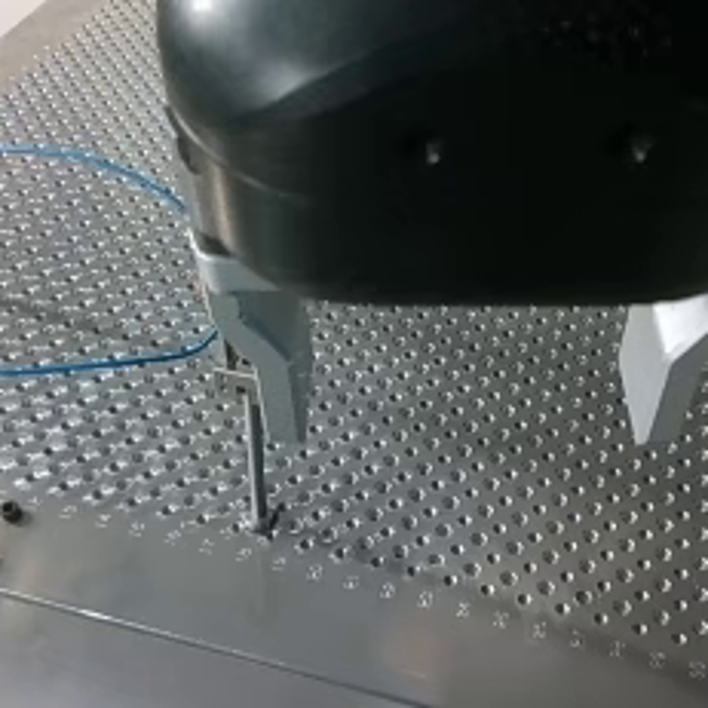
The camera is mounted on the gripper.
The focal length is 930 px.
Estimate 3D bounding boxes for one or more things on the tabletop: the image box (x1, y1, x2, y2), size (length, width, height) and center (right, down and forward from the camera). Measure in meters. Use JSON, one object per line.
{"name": "metal post", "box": [242, 392, 276, 533], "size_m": [0.012, 0.010, 0.089], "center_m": [-0.049, 0.061, 0.485]}

